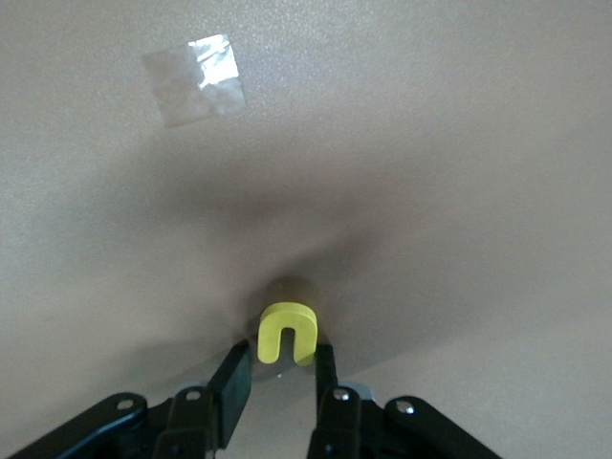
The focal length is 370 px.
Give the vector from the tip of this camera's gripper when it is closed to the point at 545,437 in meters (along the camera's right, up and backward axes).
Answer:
(0.124, -0.039, -0.011)

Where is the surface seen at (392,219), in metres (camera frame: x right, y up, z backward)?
(0.032, 0.004, -0.141)

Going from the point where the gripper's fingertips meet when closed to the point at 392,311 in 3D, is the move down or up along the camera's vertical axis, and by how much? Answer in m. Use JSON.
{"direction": "up", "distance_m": 0.027}

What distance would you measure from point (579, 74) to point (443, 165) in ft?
0.182

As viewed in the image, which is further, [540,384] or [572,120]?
[540,384]

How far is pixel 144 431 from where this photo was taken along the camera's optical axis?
0.344 feet

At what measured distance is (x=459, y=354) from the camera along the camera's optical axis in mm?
160

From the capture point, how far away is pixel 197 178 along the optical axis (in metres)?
0.134

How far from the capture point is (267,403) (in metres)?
0.164

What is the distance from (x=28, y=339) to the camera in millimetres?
150

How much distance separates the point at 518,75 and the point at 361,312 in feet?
0.344

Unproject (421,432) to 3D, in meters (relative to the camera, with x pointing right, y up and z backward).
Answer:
(0.030, -0.054, -0.098)

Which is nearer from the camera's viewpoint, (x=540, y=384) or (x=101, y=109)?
(x=101, y=109)

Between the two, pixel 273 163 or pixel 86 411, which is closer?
pixel 86 411

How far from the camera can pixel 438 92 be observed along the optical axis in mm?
129

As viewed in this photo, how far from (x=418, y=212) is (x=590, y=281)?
0.081 metres

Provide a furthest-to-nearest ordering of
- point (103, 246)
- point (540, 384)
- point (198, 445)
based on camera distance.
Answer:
point (540, 384) > point (103, 246) > point (198, 445)

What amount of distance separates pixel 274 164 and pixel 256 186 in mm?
11

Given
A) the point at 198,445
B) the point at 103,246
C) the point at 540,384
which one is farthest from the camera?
the point at 540,384

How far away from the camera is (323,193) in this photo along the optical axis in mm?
138

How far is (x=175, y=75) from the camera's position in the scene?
124 millimetres

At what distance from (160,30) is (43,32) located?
37mm

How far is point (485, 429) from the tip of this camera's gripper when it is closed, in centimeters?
10.0

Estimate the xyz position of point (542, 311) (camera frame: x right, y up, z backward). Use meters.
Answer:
(0.099, -0.034, -0.155)

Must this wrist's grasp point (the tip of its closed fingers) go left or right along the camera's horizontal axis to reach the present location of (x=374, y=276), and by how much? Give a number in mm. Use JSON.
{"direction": "right", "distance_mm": 37}

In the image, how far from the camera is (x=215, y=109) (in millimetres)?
128

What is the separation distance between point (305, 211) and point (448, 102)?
64mm
